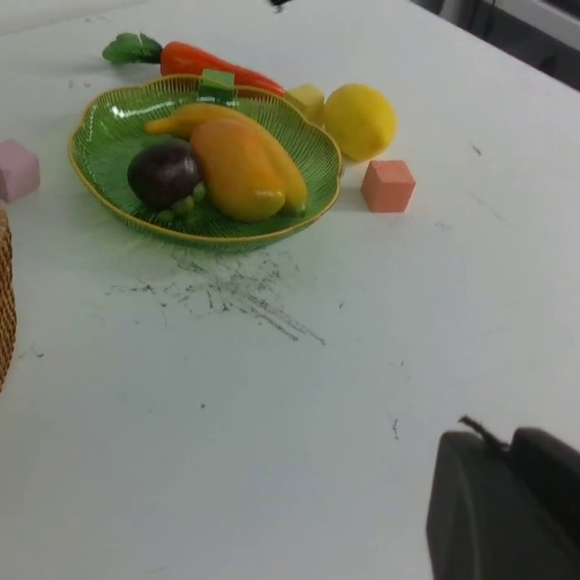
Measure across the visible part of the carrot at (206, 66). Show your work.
Real size ~ 18.1 cm
Edge pixels: (109, 44), (275, 82)
Apparent size = sqrt((275 - 109)**2 + (82 - 44)**2) = 170 px
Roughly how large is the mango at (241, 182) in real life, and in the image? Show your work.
Real size ~ 10.1 cm
Edge pixels: (210, 120), (261, 220)
Apparent size = sqrt((261 - 210)**2 + (220 - 120)**2) = 112 px
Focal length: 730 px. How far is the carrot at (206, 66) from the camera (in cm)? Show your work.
Distance from the camera = focal length * real size / apparent size = 730 * 18.1 / 170 = 77.7 cm
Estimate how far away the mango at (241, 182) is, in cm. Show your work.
Distance from the camera = focal length * real size / apparent size = 730 * 10.1 / 112 = 65.8 cm
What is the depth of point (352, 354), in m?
0.559
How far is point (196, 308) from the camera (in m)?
0.571
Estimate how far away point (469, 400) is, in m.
0.541
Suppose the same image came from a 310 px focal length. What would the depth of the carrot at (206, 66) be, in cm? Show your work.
Distance from the camera = focal length * real size / apparent size = 310 * 18.1 / 170 = 33.0 cm
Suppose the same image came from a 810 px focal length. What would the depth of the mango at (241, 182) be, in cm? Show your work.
Distance from the camera = focal length * real size / apparent size = 810 * 10.1 / 112 = 73.0 cm
